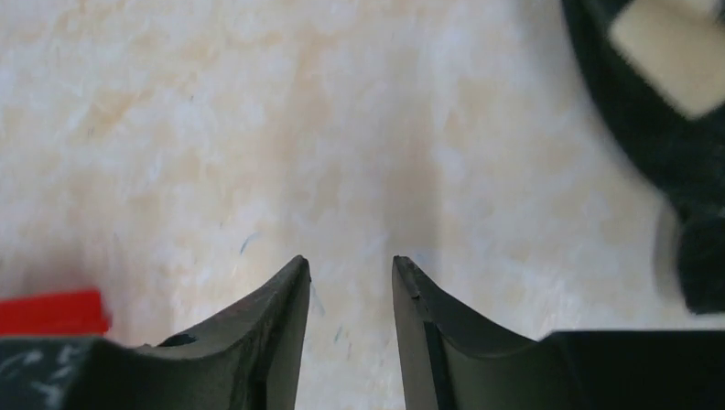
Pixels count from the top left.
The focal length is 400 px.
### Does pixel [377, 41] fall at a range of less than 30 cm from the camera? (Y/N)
Y

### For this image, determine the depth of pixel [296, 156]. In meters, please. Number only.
0.247

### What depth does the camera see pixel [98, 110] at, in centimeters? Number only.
28.9

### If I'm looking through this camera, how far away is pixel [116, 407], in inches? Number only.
1.4

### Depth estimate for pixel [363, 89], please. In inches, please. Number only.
9.5

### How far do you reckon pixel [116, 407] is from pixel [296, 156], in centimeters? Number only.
21.9

